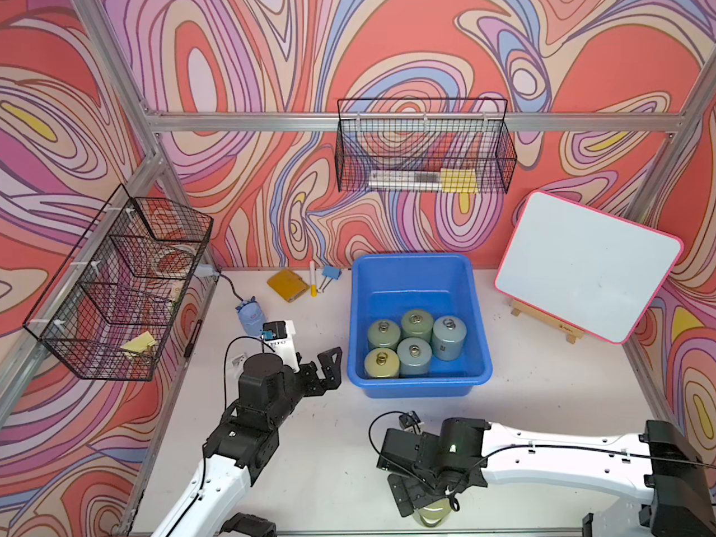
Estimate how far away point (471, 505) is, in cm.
82.2
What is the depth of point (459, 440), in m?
0.518
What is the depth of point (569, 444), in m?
0.454
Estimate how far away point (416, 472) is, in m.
0.557
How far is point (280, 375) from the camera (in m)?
0.600
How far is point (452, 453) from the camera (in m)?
0.511
